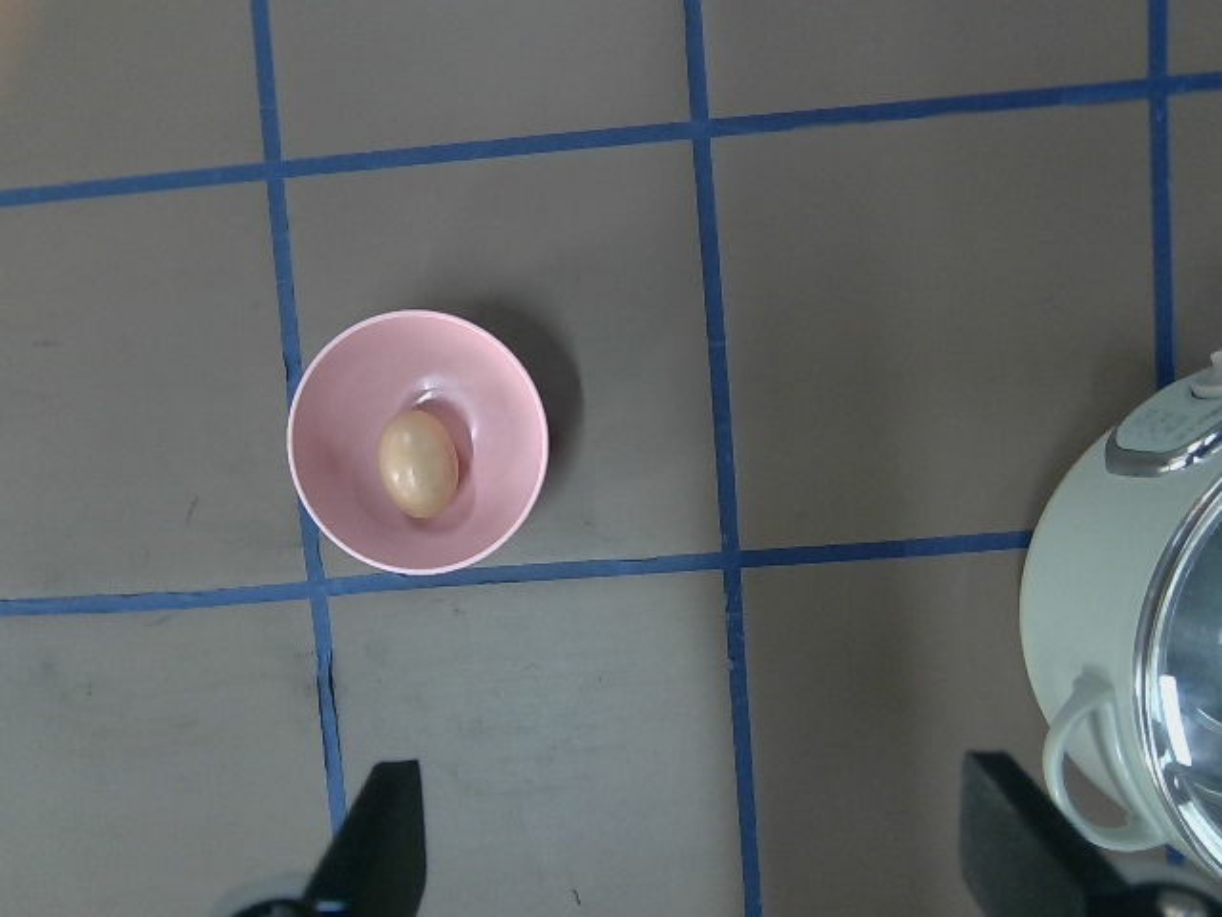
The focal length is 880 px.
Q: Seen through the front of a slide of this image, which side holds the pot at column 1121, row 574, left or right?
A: right
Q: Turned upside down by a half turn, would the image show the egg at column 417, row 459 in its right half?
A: yes
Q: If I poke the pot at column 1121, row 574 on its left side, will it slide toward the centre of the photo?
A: no
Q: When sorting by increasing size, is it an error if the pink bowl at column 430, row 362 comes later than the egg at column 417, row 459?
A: no
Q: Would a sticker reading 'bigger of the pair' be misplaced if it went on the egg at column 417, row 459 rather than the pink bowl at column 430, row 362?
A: yes
